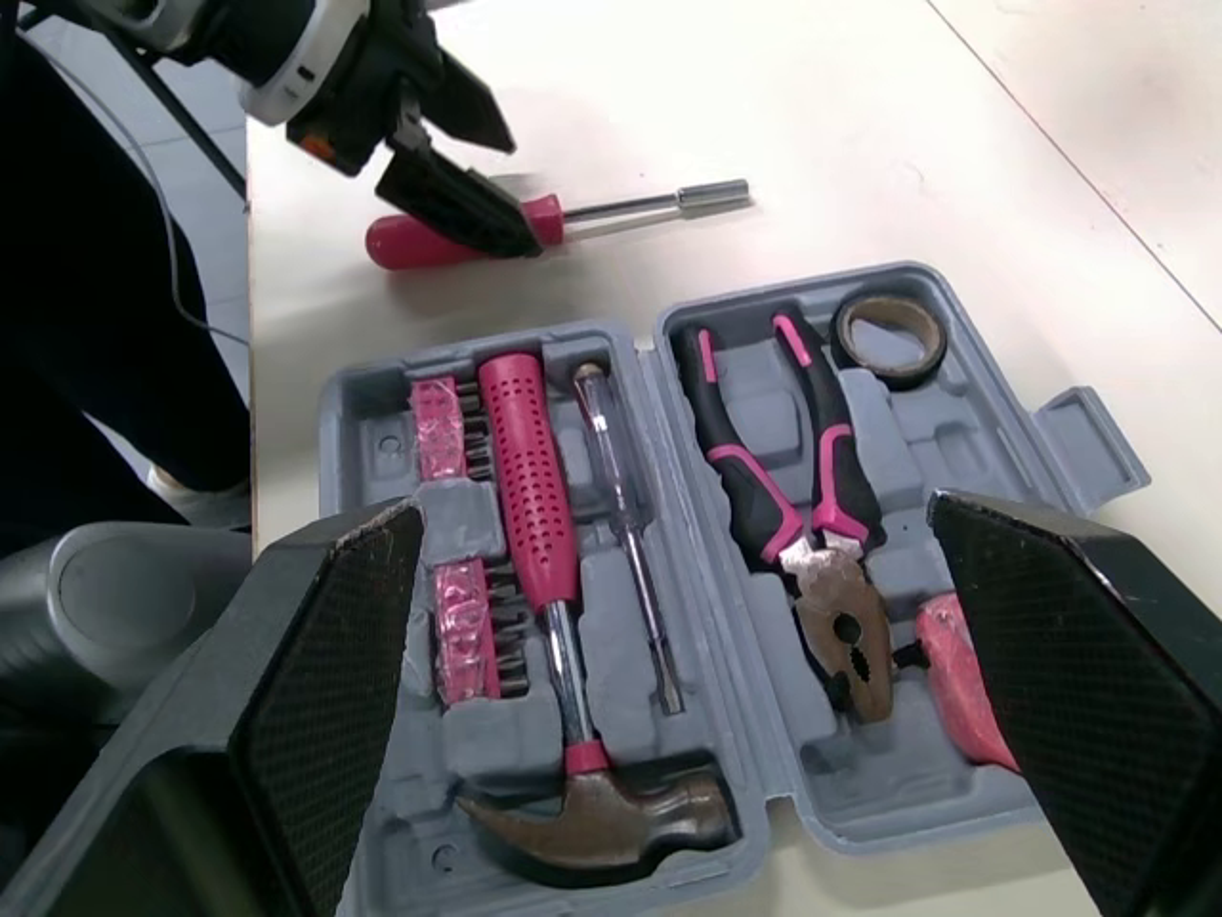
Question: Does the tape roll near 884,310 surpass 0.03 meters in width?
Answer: yes

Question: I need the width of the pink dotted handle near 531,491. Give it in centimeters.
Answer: 2.3

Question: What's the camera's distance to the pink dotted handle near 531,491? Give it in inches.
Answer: 10.1

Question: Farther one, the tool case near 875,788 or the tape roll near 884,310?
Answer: tape roll

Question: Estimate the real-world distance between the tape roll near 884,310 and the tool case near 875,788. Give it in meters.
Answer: 0.178

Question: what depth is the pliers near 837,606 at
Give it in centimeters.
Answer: 23.2

